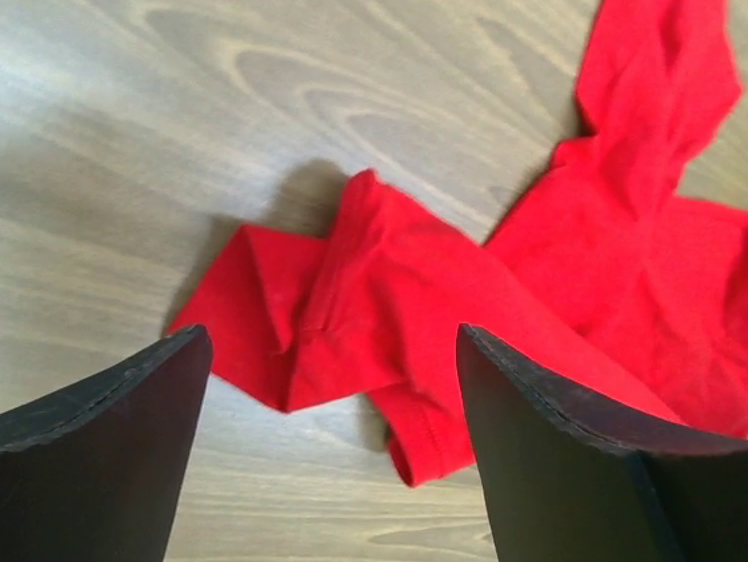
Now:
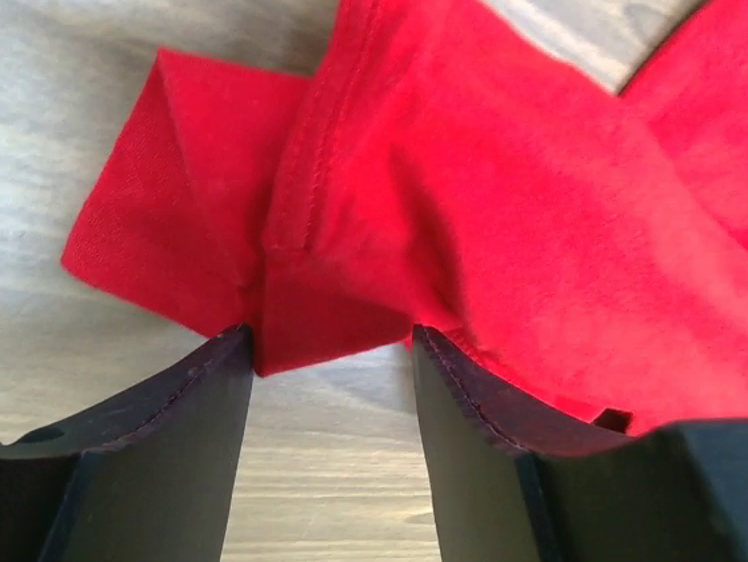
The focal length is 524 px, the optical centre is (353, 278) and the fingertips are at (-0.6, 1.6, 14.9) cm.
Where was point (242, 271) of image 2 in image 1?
[283, 344]
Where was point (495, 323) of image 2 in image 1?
[425, 374]
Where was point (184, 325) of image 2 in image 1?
[232, 380]
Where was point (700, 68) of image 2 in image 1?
[534, 222]
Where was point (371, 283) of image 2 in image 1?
[354, 351]
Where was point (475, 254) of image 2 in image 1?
[414, 333]
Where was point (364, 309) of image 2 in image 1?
[349, 367]
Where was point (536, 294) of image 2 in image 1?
[450, 357]
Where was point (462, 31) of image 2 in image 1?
[404, 219]
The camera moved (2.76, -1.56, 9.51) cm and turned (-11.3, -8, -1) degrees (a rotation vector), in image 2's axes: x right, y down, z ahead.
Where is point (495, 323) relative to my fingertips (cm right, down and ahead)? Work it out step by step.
In image 1: (425, 374)
Lens distortion: small
Without the rotation = (425, 374) rotated by (11.3, 8, 1) degrees = (499, 273)
Disparity in y = 273 - 323 = -50 px
Pixels from centre = 273 - 278 = -5 px
Depth = (focal length * move down - pixels from centre * move ahead) / disparity = (524 * (-1.56) - (-5) * 9.51) / (-50) = (-817.44 - (-47.55)) / (-50) = -769.89 / (-50) = 15.4 cm
Right of the camera = (x - centre x) * depth / focal length = (495 - 353) * 15.4 / 524 = 4.2 cm
Down from the camera = (y - centre y) * depth / focal length = (323 - 278) * 15.4 / 524 = 1.3 cm
Offset = (right, down, depth) - fingertips = (4.2, 1.3, 15.4) - (-0.6, 1.6, 14.9) = (4.8, -0.3, 0.5) cm
If I closed now, would that point be between the fingertips? maybe
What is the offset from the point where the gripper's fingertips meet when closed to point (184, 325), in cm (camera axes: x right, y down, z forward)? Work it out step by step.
In image 1: (232, 380)
Lens distortion: small
Without the rotation = (232, 380) rotated by (11.3, 8, 1) degrees = (308, 273)
Disparity in x = 308 - 184 = 124 px
Pixels from centre = 308 - 353 = -45 px
Depth = (focal length * move right - pixels from centre * move ahead) / disparity = (524 * 2.76 - (-45) * 9.51) / 124 = (1446.24 - (-427.95)) / 124 = 1874.19 / 124 = 15.1 cm
Right of the camera = (x - centre x) * depth / focal length = (184 - 353) * 15.1 / 524 = -4.9 cm
Down from the camera = (y - centre y) * depth / focal length = (325 - 278) * 15.1 / 524 = 1.4 cm
Offset = (right, down, depth) - fingertips = (-4.9, 1.4, 15.1) - (-0.6, 1.6, 14.9) = (-4.3, -0.2, 0.2) cm
If I closed now, would that point be between the fingertips? maybe
